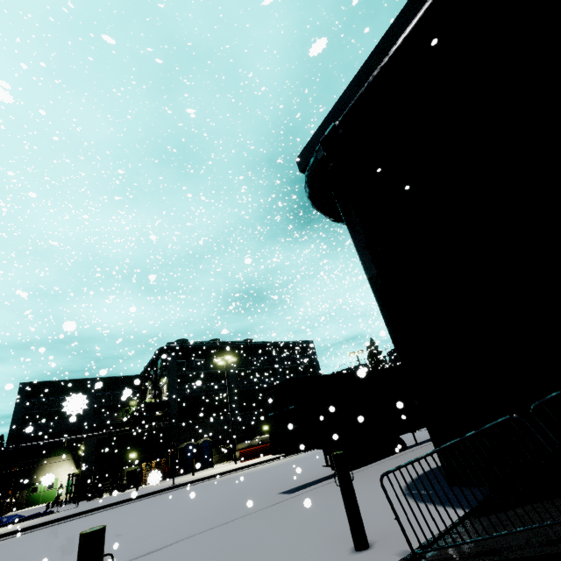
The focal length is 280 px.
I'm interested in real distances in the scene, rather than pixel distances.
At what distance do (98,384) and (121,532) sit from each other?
10618mm

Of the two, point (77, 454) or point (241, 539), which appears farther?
point (77, 454)

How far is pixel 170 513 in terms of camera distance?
11.3 meters

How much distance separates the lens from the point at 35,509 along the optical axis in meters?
28.8

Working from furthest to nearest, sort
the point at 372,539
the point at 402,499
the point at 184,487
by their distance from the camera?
the point at 184,487 > the point at 402,499 > the point at 372,539

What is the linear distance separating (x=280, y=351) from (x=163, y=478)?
22.4 m

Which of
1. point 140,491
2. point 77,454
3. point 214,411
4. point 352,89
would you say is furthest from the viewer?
point 77,454

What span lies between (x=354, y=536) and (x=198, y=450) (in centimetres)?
3324

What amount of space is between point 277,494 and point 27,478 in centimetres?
4406

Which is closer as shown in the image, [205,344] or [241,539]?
[241,539]

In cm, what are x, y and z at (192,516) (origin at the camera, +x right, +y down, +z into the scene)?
(-306, 820, 974)

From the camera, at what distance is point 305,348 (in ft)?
156

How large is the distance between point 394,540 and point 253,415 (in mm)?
37824

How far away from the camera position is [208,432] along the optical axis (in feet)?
112

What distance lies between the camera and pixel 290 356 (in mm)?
46688

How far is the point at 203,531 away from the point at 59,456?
45.8 meters

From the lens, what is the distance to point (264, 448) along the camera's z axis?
27766mm

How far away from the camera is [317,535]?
4754 millimetres

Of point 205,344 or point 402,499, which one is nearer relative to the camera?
point 402,499

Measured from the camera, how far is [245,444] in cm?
3294

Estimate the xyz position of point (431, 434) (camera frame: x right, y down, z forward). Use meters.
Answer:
(3.28, 3.34, 6.09)

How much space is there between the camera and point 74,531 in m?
12.1

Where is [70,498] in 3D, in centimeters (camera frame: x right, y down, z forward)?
(-2106, 2185, 2814)
